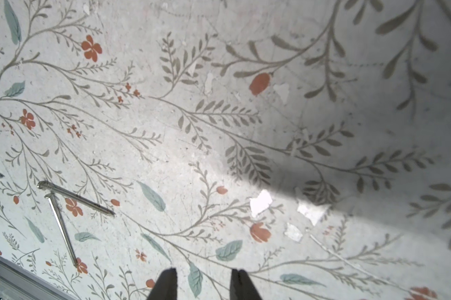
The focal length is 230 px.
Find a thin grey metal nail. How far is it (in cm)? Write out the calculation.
Pixel: (50, 195)
Edge pixels: (48, 193), (77, 263)
Size in pixels = √((77 − 48)² + (263 − 193)²) = 76 px
Physical size ≈ 7.1 cm
Depth = focal length × physical size ÷ size in pixels = 230 × 7.1 ÷ 76 = 21.5 cm
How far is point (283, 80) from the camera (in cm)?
10.8
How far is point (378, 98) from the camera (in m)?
0.097
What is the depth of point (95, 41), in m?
0.137
